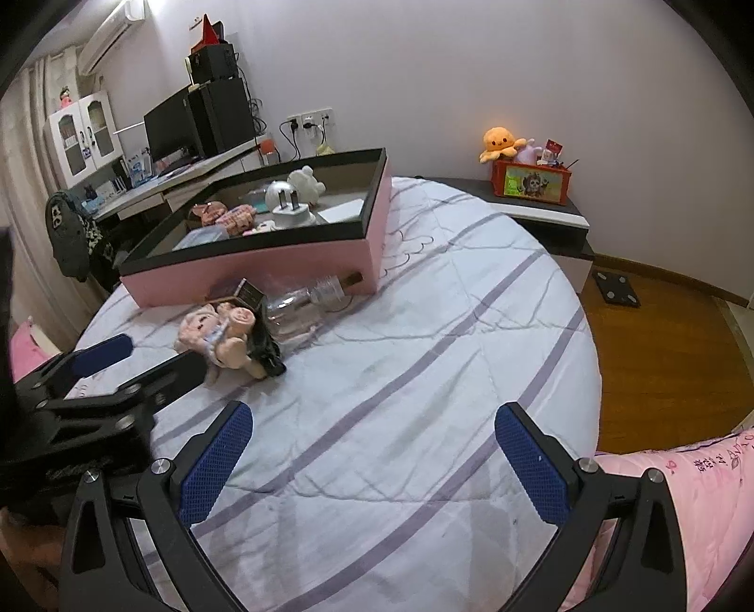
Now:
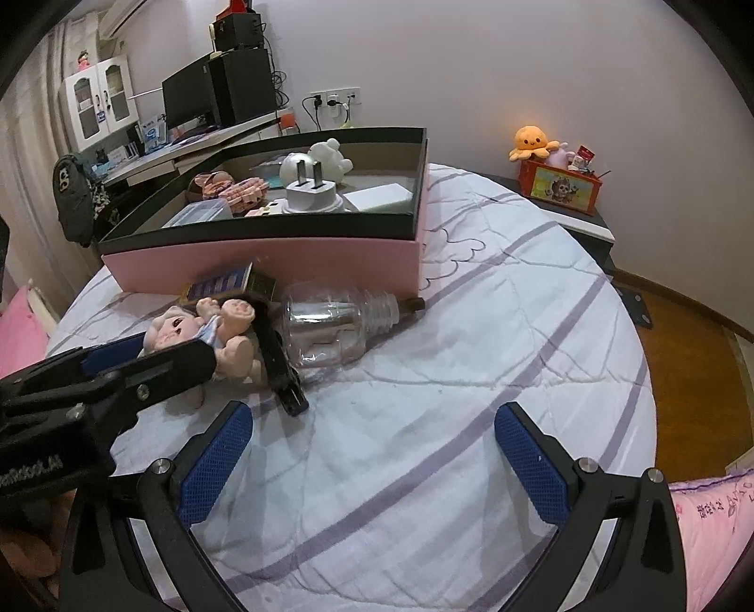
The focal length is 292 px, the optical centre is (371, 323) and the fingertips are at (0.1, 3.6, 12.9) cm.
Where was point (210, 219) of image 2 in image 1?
[214, 240]
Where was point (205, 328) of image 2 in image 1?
[218, 327]
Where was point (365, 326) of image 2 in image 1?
[319, 302]
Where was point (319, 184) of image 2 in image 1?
[296, 207]
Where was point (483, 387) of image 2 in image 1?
[426, 338]
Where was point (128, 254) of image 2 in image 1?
[144, 274]
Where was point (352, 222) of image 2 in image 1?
[320, 231]
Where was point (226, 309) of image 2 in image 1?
[232, 315]
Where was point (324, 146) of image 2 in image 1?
[300, 173]
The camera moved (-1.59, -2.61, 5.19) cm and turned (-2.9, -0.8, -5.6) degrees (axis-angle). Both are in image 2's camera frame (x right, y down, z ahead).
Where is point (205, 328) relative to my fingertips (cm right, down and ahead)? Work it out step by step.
In image 1: (218, 327)
Lens distortion: too large to triangulate
Depth by eye ~ 11.7 cm
Right of the camera ~ -7.5 cm
Down from the camera ~ 0.2 cm
Offset = (right, down, depth) - fingertips = (-7.5, 0.2, 11.7) - (0.1, 3.6, 12.9) = (-7.6, -3.4, -1.2) cm
Would closing now pinch that exact spot? no
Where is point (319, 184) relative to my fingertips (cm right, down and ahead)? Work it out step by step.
In image 1: (296, 207)
Lens distortion: small
Corrected for the turn = (296, 207) rotated by (2.9, 0.8, 5.6) degrees = (311, 183)
Shift in x = 311 - 319 = -8 px, too small to triangulate
Depth by eye ~ 15.4 cm
Right of the camera ~ -3.0 cm
Down from the camera ~ -8.1 cm
Offset = (right, down, depth) - fingertips = (-3.0, -8.1, 15.4) - (0.1, 3.6, 12.9) = (-3.1, -11.7, 2.5) cm
Would closing now pinch that exact spot? no
